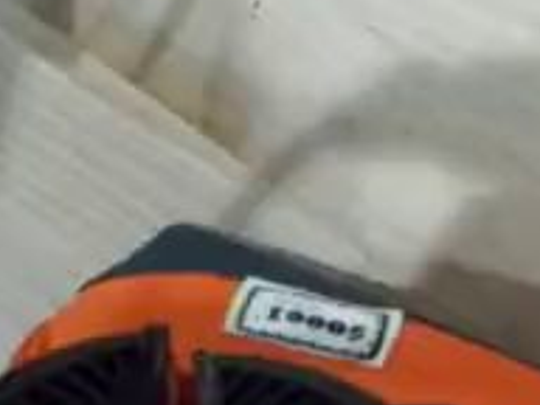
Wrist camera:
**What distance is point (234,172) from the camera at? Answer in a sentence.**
Judging by eye, point (234,172) is 279 millimetres from the camera.

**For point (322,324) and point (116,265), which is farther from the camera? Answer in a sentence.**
Comparing point (322,324) with point (116,265), the object at greater depth is point (116,265).

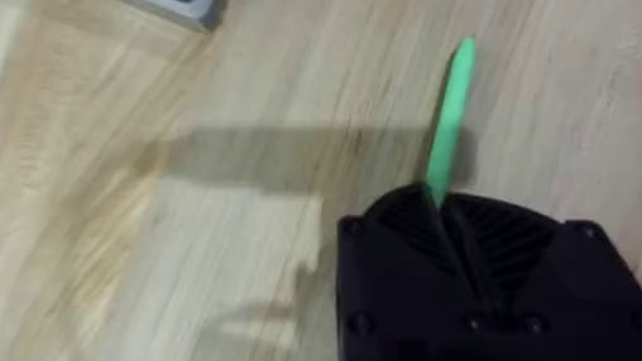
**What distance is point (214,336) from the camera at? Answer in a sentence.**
Judging by eye, point (214,336) is 221 millimetres from the camera.

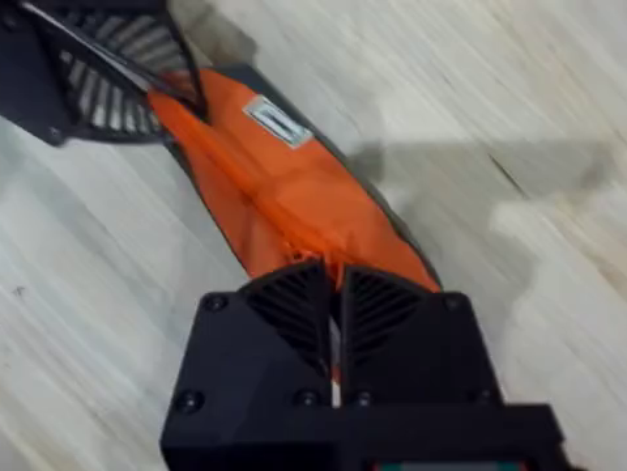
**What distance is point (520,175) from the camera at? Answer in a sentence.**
Judging by eye, point (520,175) is 302 millimetres from the camera.

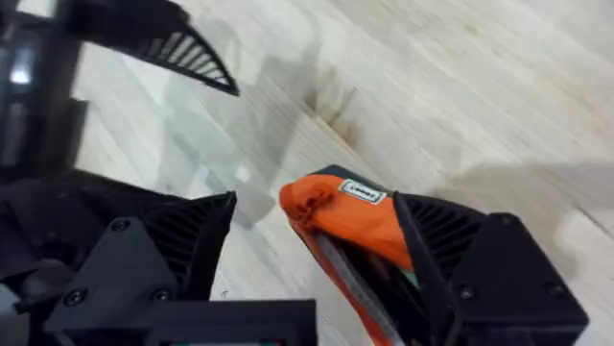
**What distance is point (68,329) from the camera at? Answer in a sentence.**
Judging by eye, point (68,329) is 100 millimetres from the camera.

